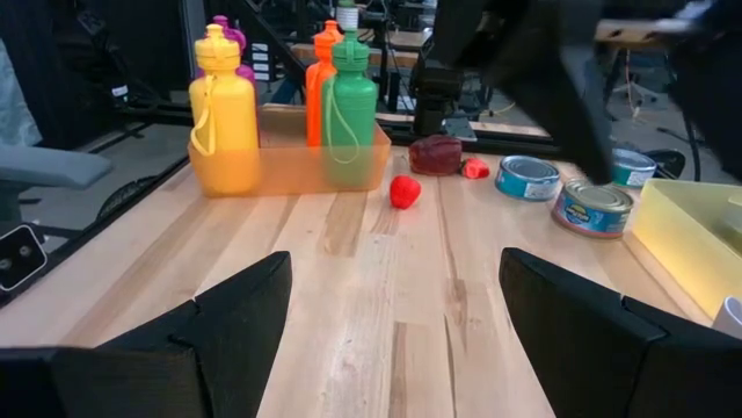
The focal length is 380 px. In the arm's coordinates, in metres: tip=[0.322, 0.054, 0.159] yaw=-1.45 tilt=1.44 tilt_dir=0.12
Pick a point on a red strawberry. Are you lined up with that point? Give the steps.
Red strawberry: pixel (406, 187)
Going straight down, the gripper lands: below the picture
Offset right in the picture ≈ 0.037 m
Offset up in the picture ≈ 0.344 m
Picture right, in the arm's axes = (cos(yaw), sin(yaw)) = (cos(-1.45), sin(-1.45)) = (0.121, -0.993)
Picture up, in the arm's axes = (-sin(yaw), cos(yaw)) = (0.993, 0.121)
Move = offset right × picture right + offset up × picture up = 0.037 × (0.121, -0.993) + 0.344 × (0.993, 0.121) = (0.346, 0.005) m
Target = tip + move = (0.322, 0.054) + (0.346, 0.005) = (0.668, 0.059) m
Distance to move = √(0.346² + 0.005²) = 0.346 m
Lined up (within 0.02 m)? 0.346 ≥ 0.02, so no
